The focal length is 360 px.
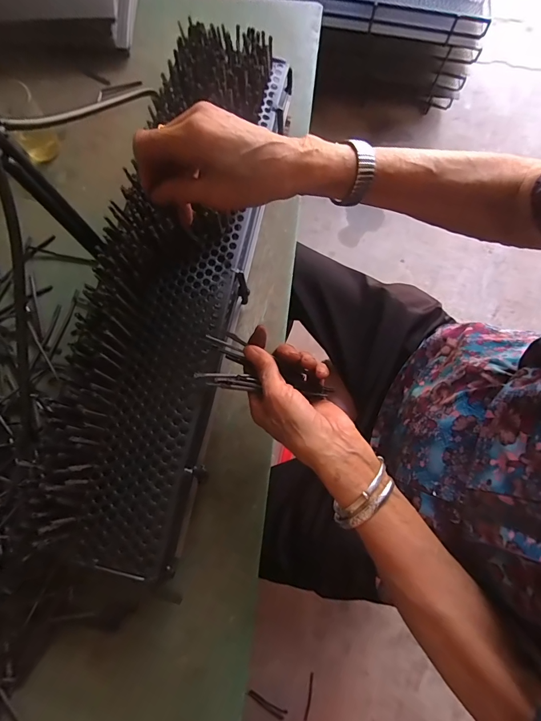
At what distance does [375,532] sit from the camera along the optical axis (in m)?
0.278

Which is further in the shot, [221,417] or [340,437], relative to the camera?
[221,417]

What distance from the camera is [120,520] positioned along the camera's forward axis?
0.323 metres

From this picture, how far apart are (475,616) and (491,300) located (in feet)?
3.664

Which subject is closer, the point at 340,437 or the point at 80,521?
the point at 340,437

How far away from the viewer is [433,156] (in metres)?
0.308

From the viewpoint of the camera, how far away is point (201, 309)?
369 millimetres

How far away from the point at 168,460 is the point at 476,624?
0.909 feet

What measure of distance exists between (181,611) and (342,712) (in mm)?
822

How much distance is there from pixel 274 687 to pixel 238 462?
0.815 metres

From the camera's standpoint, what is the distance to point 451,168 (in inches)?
12.30

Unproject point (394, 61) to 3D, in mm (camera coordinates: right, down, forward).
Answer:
(398, -960, 1145)

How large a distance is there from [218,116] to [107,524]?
13.68 inches

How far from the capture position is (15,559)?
359mm

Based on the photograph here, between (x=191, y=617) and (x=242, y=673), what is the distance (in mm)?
78

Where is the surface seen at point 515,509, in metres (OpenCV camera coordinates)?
(0.179, 0.109, 0.261)

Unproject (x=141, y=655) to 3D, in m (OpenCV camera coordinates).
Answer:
(-0.134, 0.306, 0.371)

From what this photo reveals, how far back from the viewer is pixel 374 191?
310 mm

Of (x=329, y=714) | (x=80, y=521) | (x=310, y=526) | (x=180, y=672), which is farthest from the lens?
(x=329, y=714)

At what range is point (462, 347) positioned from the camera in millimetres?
417

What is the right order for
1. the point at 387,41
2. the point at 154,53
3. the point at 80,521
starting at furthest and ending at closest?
the point at 387,41 > the point at 154,53 > the point at 80,521

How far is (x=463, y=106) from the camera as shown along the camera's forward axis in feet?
4.274

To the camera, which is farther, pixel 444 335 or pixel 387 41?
pixel 387 41
